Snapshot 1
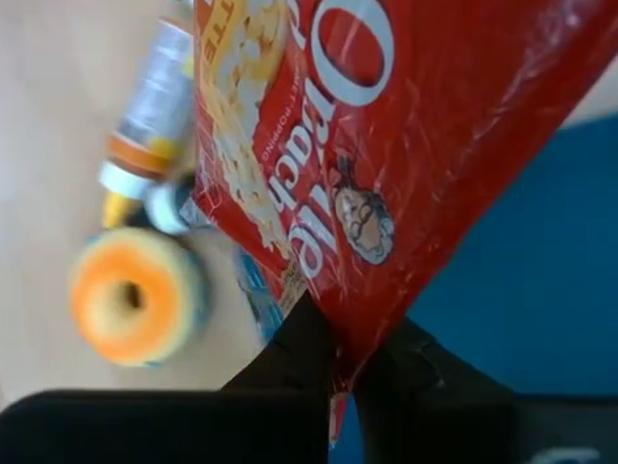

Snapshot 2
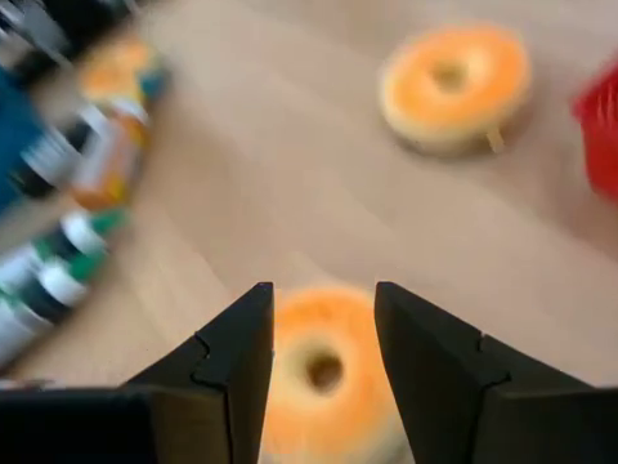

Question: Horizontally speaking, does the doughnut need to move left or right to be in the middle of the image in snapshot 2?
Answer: left

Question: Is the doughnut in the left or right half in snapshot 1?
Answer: left

